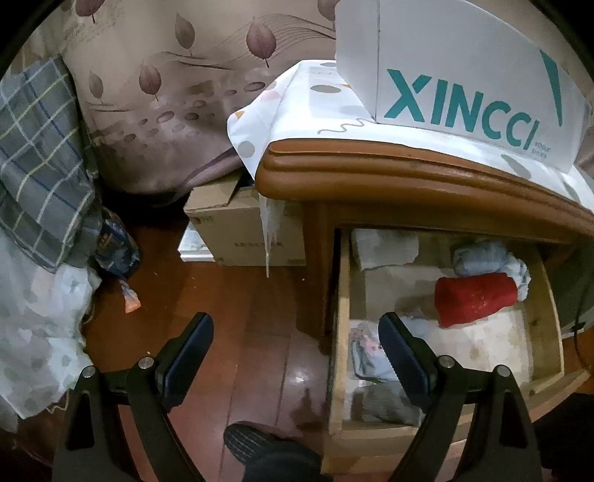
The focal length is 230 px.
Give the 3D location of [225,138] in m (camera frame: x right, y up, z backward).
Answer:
(-0.167, 0.271, -0.481)

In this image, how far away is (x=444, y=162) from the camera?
106 mm

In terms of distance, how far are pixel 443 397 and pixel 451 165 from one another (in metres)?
0.121

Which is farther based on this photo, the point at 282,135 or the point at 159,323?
the point at 159,323

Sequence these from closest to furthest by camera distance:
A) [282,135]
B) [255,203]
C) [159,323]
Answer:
[282,135]
[255,203]
[159,323]

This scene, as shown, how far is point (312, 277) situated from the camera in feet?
0.905

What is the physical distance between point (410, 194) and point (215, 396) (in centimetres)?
56.0

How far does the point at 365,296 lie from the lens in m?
0.292

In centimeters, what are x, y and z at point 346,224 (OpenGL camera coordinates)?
(4.4, 2.3, -19.4)

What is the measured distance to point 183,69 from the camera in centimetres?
32.5

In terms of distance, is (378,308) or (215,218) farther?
(215,218)

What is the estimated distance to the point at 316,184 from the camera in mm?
123

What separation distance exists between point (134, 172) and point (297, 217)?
0.520 m

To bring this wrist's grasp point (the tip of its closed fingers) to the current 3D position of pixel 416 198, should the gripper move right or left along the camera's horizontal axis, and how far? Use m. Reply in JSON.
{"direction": "right", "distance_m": 0.070}

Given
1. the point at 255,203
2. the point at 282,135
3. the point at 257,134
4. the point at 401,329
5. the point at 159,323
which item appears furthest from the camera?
the point at 159,323

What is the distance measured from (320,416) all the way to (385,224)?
448mm

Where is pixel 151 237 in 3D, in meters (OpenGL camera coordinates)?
(-0.562, 0.057, -0.763)

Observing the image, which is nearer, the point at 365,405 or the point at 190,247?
the point at 365,405

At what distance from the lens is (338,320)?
214mm

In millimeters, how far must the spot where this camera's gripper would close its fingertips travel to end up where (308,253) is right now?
109

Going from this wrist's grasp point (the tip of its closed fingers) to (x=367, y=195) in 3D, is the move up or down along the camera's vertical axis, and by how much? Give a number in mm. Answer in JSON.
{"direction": "up", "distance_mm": 67}

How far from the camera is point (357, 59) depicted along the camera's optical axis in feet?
0.448

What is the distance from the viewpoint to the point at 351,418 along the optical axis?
0.681 feet

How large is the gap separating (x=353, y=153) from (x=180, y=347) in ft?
0.410

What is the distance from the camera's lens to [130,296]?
601mm

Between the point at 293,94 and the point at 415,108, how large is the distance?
0.116 metres

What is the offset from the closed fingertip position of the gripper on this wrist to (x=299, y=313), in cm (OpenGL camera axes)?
(1.0, -11.9, -42.2)
